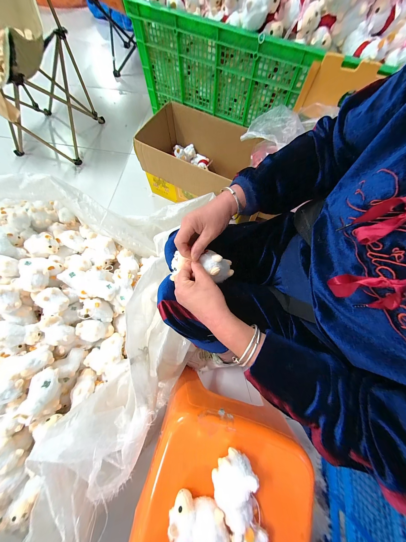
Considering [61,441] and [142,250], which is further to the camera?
[142,250]

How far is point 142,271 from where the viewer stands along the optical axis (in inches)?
27.63

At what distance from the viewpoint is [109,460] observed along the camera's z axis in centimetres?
39.5

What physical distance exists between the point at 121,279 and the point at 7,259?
359 millimetres

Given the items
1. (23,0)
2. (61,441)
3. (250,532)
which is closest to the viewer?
(250,532)

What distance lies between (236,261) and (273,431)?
1.264ft

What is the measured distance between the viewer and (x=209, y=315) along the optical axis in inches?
10.70

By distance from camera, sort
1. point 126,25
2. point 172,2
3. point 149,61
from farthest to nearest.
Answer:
point 126,25 > point 149,61 > point 172,2

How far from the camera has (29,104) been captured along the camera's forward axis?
102.0cm

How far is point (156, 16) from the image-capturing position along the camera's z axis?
587 millimetres

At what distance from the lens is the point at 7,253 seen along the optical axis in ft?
1.957

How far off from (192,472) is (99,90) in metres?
2.013

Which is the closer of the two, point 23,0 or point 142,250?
point 142,250

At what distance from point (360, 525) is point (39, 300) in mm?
1102

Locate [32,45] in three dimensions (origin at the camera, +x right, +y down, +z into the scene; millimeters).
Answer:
(-625, -825, 641)

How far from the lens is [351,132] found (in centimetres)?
25.3

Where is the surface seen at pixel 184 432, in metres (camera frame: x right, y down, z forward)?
(-0.039, 0.347, 0.377)

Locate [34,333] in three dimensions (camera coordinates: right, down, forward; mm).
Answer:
(-537, 198, 559)

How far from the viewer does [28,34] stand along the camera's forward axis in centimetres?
76.3

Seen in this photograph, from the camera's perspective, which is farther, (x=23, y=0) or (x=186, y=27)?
(x=23, y=0)

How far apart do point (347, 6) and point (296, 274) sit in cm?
72.3

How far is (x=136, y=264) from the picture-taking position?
69.9cm

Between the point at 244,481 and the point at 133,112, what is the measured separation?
177.5 cm
